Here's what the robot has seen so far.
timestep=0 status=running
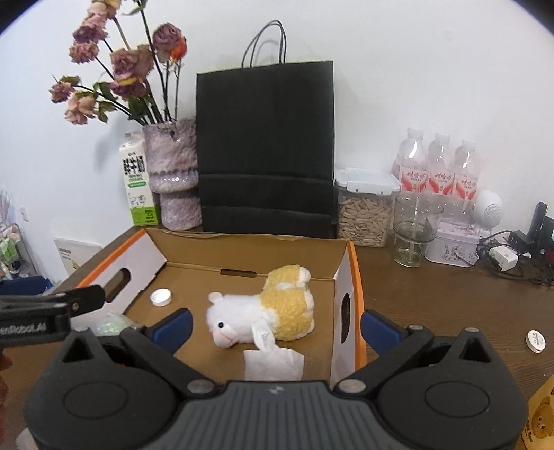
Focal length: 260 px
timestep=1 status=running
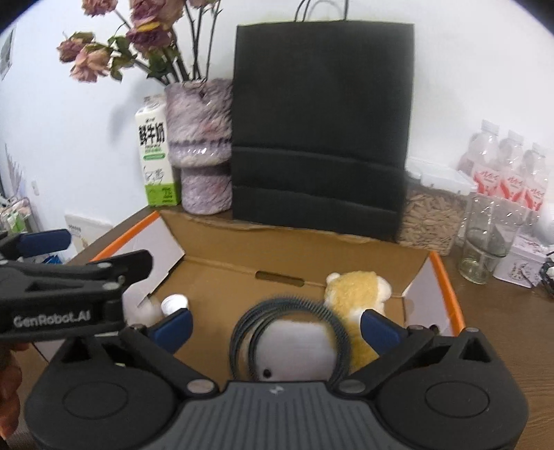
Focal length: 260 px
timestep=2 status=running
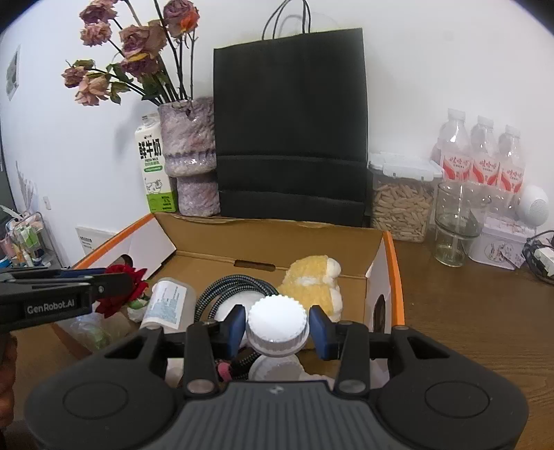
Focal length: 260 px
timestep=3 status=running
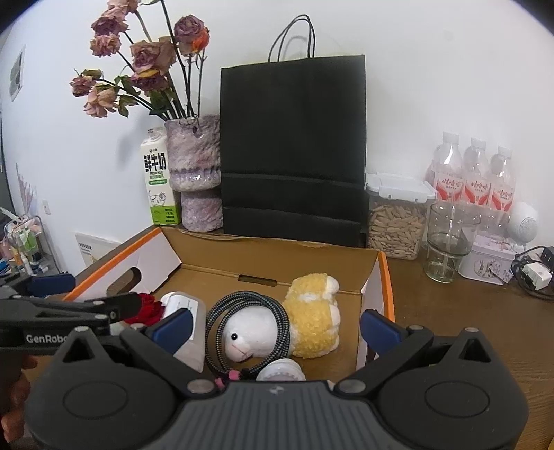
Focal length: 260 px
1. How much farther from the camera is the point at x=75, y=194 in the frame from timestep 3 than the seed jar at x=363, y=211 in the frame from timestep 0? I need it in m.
0.431
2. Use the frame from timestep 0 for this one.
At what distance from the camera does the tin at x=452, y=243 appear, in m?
0.390
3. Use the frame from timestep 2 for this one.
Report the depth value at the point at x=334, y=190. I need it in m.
0.381
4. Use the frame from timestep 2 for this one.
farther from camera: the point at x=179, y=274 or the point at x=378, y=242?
point at x=179, y=274
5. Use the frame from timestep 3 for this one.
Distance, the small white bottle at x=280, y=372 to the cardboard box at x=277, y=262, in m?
0.181
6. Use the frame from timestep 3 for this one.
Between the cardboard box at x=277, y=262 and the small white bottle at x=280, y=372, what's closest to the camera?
small white bottle
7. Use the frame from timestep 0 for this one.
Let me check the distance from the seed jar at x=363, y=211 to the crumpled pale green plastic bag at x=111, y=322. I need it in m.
0.417
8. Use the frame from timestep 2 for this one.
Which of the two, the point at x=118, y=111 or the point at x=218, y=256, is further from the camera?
point at x=118, y=111
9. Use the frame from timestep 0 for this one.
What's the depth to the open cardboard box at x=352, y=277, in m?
0.286
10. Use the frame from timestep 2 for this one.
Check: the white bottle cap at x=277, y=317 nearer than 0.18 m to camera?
yep
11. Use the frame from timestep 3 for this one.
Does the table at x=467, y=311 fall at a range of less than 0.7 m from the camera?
yep
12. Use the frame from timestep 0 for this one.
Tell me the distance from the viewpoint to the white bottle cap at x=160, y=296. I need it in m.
0.338
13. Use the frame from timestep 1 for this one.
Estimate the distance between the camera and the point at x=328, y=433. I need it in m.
0.041
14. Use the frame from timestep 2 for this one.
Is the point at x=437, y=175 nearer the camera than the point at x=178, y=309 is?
nope
